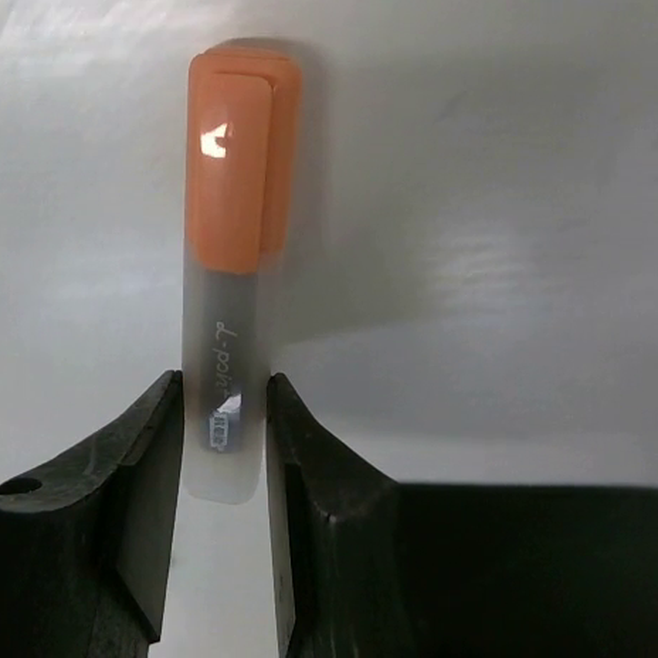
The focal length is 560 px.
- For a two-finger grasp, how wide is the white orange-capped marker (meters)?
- I'd estimate 0.021 m.
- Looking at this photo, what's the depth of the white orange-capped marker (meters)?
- The depth is 0.108 m.
